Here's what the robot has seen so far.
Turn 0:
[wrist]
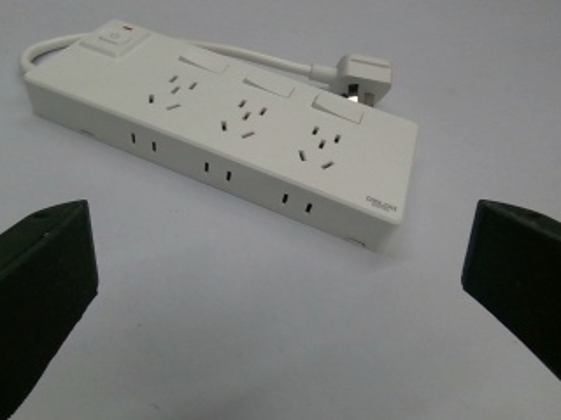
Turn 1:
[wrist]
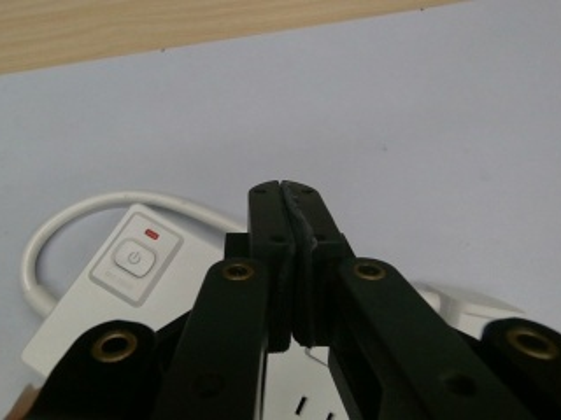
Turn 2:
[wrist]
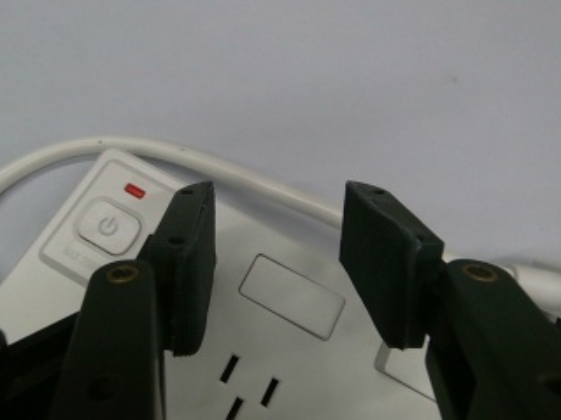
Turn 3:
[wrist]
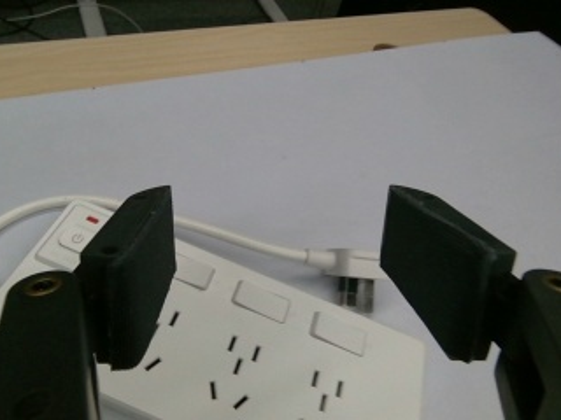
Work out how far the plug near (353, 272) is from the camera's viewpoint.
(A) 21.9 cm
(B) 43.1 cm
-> A
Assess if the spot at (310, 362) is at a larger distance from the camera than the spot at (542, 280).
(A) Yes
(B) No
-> A
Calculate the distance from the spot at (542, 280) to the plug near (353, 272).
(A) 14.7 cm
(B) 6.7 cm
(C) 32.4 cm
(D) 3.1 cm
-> A
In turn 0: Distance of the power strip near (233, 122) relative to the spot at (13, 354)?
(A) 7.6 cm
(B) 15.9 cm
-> B
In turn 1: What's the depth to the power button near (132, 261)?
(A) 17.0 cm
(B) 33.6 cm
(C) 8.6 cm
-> A
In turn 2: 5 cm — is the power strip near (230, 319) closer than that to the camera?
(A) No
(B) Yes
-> A
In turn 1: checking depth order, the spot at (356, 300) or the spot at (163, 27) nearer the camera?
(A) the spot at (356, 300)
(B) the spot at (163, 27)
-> A
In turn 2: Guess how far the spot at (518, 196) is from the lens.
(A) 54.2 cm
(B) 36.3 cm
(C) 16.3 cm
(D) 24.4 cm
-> C
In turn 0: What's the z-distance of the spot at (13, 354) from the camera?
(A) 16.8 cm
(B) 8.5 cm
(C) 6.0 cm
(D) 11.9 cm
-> C
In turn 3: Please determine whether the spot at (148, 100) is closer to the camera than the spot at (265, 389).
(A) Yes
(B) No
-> B
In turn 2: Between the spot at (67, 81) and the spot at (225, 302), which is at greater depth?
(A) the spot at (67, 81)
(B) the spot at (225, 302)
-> A
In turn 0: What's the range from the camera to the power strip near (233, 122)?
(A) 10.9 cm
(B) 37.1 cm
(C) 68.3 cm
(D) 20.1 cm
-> D
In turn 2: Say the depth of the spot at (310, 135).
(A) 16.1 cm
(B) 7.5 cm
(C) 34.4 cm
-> A
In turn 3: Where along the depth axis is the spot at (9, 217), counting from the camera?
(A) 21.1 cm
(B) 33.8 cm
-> A
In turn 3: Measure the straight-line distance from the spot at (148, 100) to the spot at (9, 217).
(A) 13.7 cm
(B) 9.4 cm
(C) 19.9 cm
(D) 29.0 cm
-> A
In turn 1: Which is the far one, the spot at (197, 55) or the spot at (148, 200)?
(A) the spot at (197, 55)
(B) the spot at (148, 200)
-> A
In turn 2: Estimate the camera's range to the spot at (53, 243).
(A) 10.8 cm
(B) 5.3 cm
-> A
